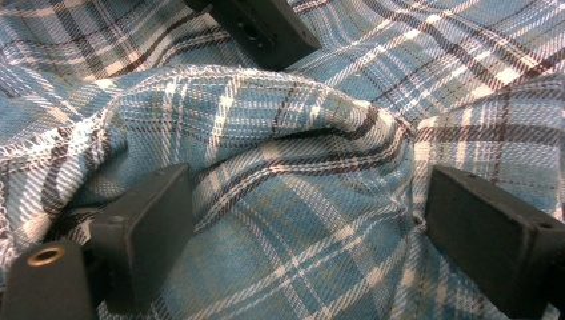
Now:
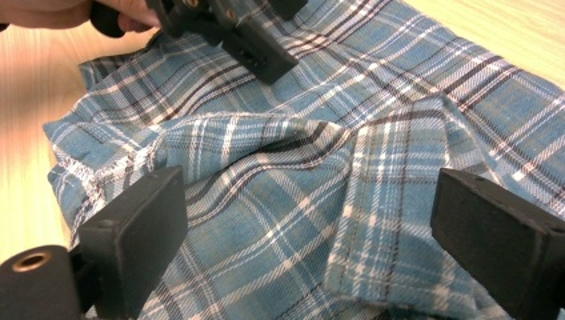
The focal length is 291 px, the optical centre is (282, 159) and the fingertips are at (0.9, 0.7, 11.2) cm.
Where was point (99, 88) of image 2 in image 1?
[21, 8]
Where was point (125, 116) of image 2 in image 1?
[63, 57]
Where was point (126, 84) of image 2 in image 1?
[68, 8]
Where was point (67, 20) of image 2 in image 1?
out of view
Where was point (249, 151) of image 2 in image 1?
[251, 145]
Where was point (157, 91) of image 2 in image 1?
[116, 24]
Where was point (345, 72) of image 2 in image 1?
[390, 28]
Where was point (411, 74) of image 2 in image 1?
[492, 32]
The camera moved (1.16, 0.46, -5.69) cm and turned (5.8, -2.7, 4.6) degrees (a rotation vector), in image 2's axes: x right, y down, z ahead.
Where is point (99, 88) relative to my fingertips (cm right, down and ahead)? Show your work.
Same point in image 1: (21, 8)
Lens distortion: small
Corrected for the turn = (21, 8) rotated by (-5.8, 2.7, -4.6) degrees = (46, 67)
Shift in x = 46 - 99 = -53 px
Pixels from centre = 46 - 282 = -236 px
Depth = (focal length * move right - pixels from centre * move ahead) / shift = (291 * 1.16 - (-236) * (-5.69)) / (-53) = (337.56 - 1342.84) / (-53) = -1005.28 / (-53) = 19.0 cm
Right of the camera = (x - centre x) * depth / focal length = (99 - 282) * 19.0 / 291 = -11.9 cm
Down from the camera = (y - centre y) * depth / focal length = (88 - 159) * 19.0 / 291 = -4.6 cm
From the fingertips = (right, down, depth) - fingertips = (-11.9, -4.6, 19.0) - (0.9, 0.7, 11.2) = (-12.8, -5.3, 7.8) cm
Between the fingers? no
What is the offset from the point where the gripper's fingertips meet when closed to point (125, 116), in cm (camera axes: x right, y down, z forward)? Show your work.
Same point in image 1: (63, 57)
Lens distortion: small
Corrected for the turn = (63, 57) rotated by (-5.8, 2.7, -4.6) degrees = (83, 108)
Shift in x = 83 - 125 = -42 px
Pixels from centre = 83 - 282 = -199 px
Depth = (focal length * move right - pixels from centre * move ahead) / shift = (291 * 1.16 - (-199) * (-5.69)) / (-42) = (337.56 - 1132.31) / (-42) = -794.75 / (-42) = 18.9 cm
Right of the camera = (x - centre x) * depth / focal length = (125 - 282) * 18.9 / 291 = -10.2 cm
Down from the camera = (y - centre y) * depth / focal length = (116 - 159) * 18.9 / 291 = -2.8 cm
From the fingertips = (right, down, depth) - fingertips = (-10.2, -2.8, 18.9) - (0.9, 0.7, 11.2) = (-11.1, -3.5, 7.7) cm
Between the fingers? no
